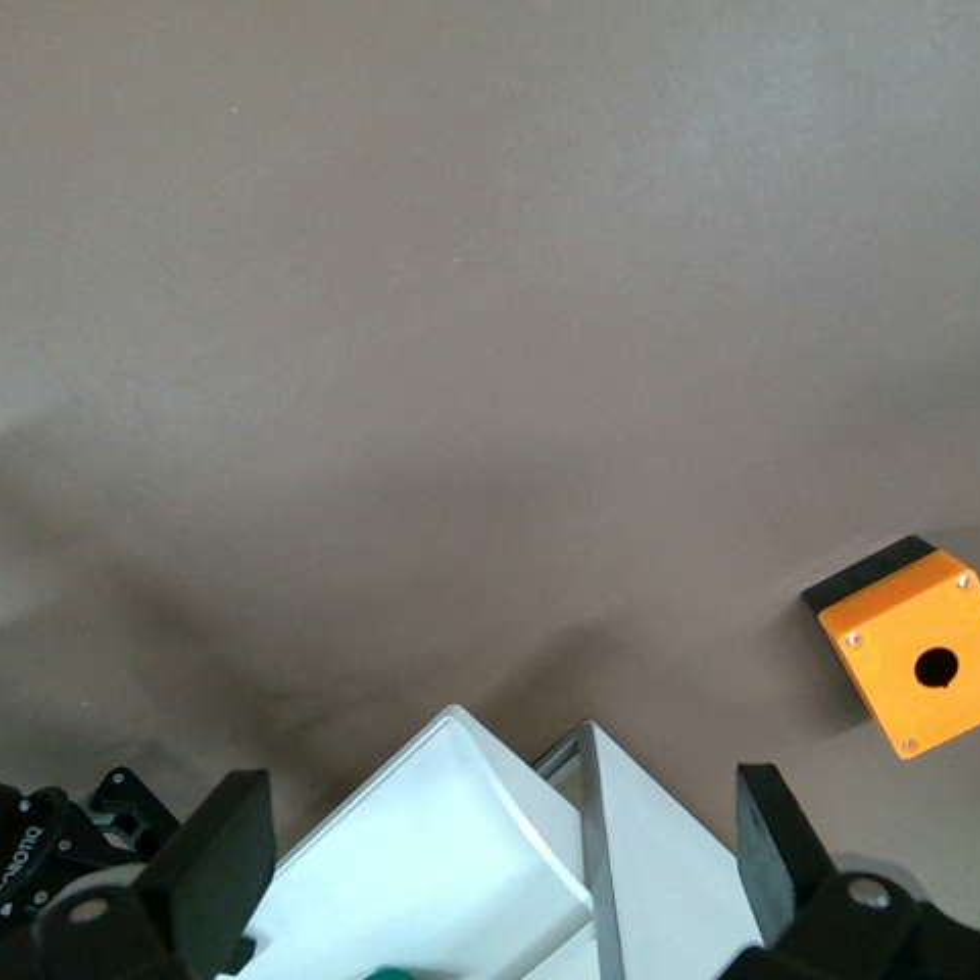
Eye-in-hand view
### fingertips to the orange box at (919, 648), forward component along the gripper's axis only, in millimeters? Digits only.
210

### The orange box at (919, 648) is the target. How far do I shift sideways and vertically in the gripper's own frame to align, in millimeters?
right by 188, down by 40

